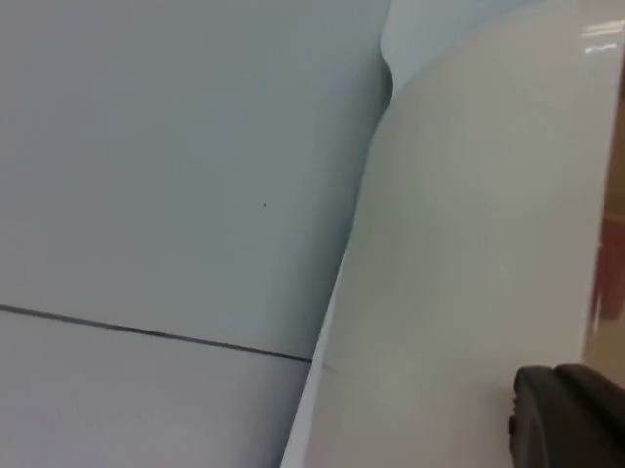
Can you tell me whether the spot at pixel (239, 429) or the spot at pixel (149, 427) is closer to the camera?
the spot at pixel (149, 427)

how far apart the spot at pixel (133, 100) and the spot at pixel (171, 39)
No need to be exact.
2 inches

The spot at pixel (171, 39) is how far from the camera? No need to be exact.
14 inches

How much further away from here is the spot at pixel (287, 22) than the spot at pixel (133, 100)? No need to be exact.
4 inches

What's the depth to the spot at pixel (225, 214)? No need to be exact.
17 inches

